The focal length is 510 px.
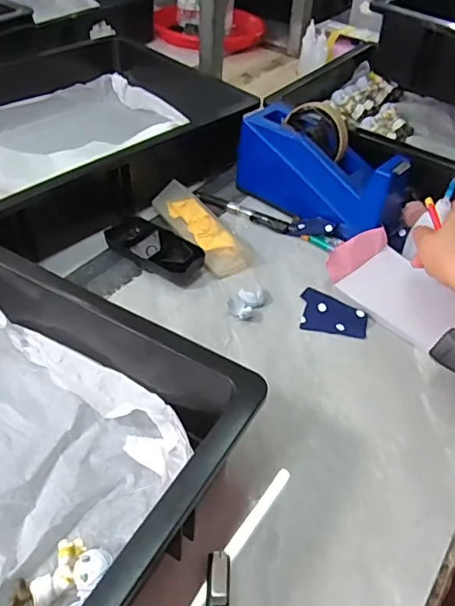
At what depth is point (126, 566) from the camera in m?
0.265

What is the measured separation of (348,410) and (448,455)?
8.6 cm

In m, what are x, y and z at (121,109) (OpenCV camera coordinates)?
(-0.163, -0.298, 0.779)

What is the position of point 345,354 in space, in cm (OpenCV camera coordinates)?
(11.4, 4.9, 49.0)

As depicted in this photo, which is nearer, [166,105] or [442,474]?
[442,474]

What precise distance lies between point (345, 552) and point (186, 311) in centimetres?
26.3

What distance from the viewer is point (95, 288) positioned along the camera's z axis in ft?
1.762

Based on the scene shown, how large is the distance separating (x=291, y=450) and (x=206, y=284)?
0.210 meters

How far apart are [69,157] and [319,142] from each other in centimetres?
32.5

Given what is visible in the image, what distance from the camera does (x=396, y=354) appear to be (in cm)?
49.3

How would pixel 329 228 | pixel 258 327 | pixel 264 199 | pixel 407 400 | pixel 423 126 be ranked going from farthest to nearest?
pixel 423 126
pixel 264 199
pixel 329 228
pixel 258 327
pixel 407 400

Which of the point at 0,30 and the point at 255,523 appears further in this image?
the point at 0,30

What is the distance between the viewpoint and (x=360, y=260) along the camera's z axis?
21.80 inches

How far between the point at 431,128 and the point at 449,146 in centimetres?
5.4

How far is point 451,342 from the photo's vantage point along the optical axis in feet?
1.408

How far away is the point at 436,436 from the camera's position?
431 mm

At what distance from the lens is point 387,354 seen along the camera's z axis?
19.42 inches

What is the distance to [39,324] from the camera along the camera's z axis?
44.7cm

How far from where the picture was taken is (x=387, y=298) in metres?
0.543

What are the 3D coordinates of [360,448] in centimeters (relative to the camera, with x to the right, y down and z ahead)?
(11.0, 12.0, 41.8)

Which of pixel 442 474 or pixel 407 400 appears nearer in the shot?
pixel 442 474

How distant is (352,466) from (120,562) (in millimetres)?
212

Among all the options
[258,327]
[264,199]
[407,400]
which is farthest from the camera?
[264,199]
